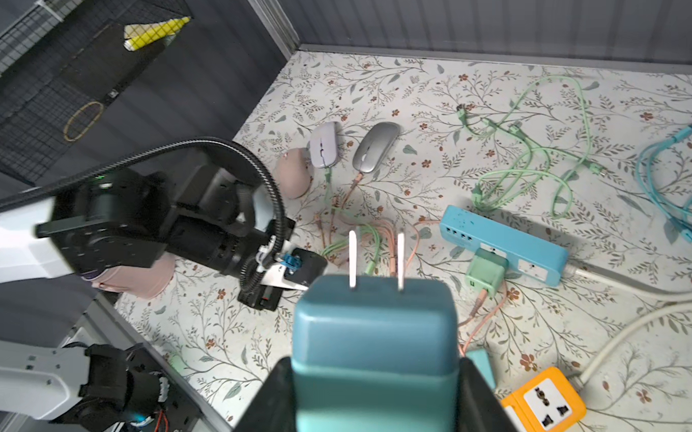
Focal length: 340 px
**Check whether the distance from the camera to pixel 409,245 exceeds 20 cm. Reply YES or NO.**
YES

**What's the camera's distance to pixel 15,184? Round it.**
Looks like 64 cm.

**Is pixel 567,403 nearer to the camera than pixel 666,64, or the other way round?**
Pixel 567,403.

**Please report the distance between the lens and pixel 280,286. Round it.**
The depth is 40 cm.

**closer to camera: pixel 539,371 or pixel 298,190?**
Pixel 539,371 is in front.

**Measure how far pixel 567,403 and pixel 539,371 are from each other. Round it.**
It comes to 5 cm.

